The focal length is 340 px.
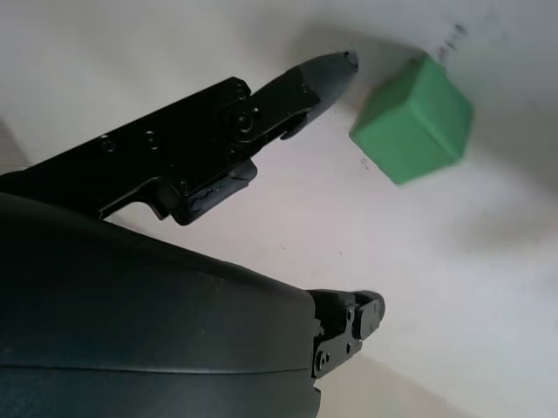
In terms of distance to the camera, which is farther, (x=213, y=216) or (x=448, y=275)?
(x=213, y=216)

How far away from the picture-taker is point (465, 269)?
13.14 inches

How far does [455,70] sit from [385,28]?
0.158ft

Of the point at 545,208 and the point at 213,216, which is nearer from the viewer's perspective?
the point at 545,208

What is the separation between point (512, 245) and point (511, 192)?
0.061 meters

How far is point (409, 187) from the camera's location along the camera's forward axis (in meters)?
0.286

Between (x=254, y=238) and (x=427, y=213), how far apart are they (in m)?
0.263

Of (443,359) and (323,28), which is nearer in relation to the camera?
(323,28)

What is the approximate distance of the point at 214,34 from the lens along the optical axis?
0.845 ft

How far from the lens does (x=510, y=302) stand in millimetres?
339

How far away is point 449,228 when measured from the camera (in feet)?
0.988

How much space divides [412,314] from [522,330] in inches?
4.85

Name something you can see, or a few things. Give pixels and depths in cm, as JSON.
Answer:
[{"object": "green block", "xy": [414, 122], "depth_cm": 18.5}]

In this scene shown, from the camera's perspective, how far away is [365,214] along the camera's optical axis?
1.111 feet

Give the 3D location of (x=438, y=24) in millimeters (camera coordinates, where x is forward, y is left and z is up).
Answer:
(187, -83, 102)

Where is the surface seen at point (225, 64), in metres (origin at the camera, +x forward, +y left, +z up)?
(0.275, 0.049, 0.117)

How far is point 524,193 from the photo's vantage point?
24.1 centimetres

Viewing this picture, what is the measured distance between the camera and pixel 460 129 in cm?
19.8
